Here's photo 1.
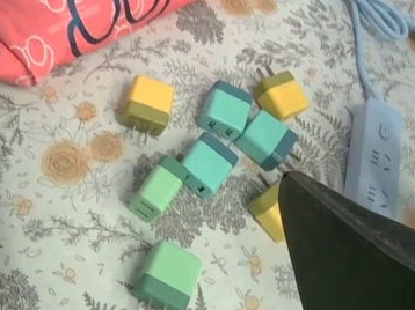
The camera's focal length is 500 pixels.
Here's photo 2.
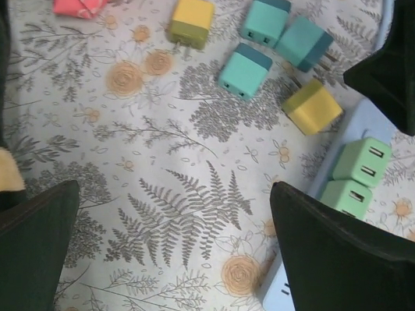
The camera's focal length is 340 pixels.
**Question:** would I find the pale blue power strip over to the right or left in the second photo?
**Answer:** right

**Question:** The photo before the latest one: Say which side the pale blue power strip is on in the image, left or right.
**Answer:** right

